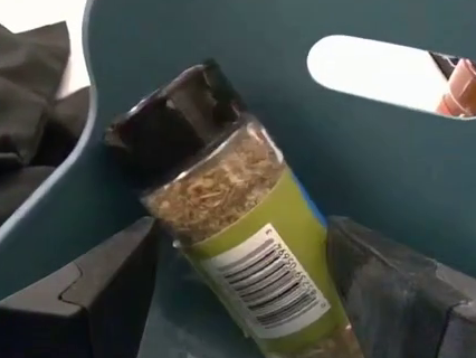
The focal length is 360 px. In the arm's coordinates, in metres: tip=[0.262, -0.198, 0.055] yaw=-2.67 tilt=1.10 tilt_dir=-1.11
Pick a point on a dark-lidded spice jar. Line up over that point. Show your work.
Dark-lidded spice jar: pixel (238, 225)
Spot straight below the gripper: (247, 235)
Gap right in the picture ≈ -0.005 m
Gap up in the picture ≈ -0.004 m
Picture right, in the arm's axes = (cos(yaw), sin(yaw)) = (cos(-2.67), sin(-2.67)) = (-0.891, -0.454)
Picture up, in the arm's axes = (-sin(yaw), cos(yaw)) = (0.454, -0.891)
Move = gap right × picture right + gap up × picture up = -0.005 × (-0.891, -0.454) + (-0.004) × (0.454, -0.891) = (0.003, 0.006) m
New position = tip + move = (0.262, -0.198) + (0.003, 0.006) = (0.265, -0.192) m
Length of the move = √(0.003² + 0.006²) = 0.007 m
Lined up to begin with (within 0.02 m)? 0.007 < 0.02, so yes
